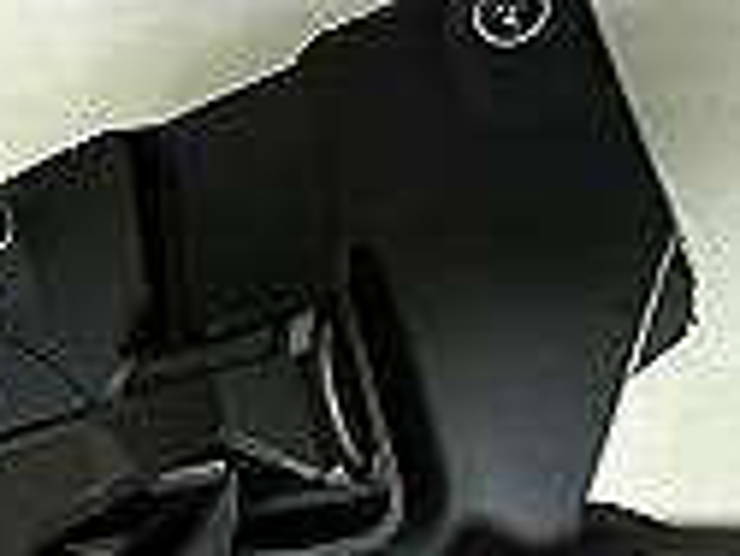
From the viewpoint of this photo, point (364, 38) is 44 cm away.
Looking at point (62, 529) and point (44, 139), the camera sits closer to point (62, 529).
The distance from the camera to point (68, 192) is 52 cm.
